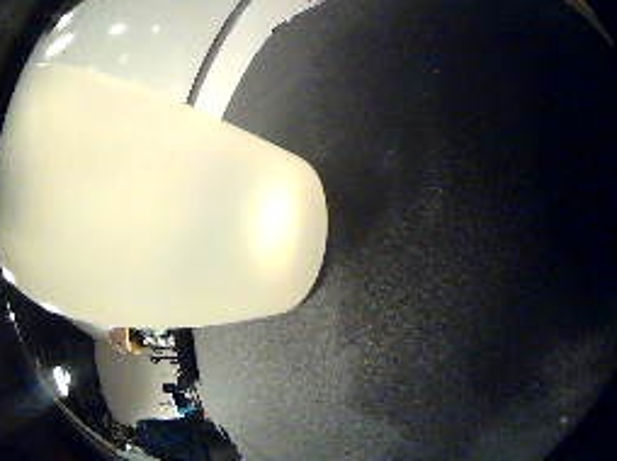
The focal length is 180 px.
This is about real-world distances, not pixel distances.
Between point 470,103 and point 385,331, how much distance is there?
6.2cm

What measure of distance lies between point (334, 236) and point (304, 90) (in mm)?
95

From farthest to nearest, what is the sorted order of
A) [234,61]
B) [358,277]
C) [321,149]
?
[234,61] → [321,149] → [358,277]

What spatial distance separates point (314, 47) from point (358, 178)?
0.397 ft

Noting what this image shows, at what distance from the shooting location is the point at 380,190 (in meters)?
0.049

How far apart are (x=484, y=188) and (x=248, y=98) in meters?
0.303

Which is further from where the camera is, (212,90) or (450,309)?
(212,90)

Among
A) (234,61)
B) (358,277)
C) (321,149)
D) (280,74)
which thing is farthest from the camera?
(234,61)

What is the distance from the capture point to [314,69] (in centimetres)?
8.9

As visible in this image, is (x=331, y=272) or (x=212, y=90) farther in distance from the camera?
(x=212, y=90)

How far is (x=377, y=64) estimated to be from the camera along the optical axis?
0.052 meters

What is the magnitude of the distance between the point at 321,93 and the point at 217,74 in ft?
2.175

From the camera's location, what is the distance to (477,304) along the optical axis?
1.02 inches

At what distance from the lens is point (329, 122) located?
0.072 m

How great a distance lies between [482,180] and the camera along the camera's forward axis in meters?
0.028

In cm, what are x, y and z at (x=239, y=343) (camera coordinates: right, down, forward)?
(-5.0, 8.2, 11.9)

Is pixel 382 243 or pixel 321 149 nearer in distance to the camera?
pixel 382 243

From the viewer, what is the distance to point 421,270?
0.121 ft

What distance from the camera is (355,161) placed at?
0.188 feet

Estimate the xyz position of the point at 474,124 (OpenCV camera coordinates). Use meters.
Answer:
(0.039, -0.024, 0.028)

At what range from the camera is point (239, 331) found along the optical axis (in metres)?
0.120

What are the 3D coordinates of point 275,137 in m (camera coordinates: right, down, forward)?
(-0.023, -0.062, 0.113)

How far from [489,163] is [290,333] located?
8.7 centimetres
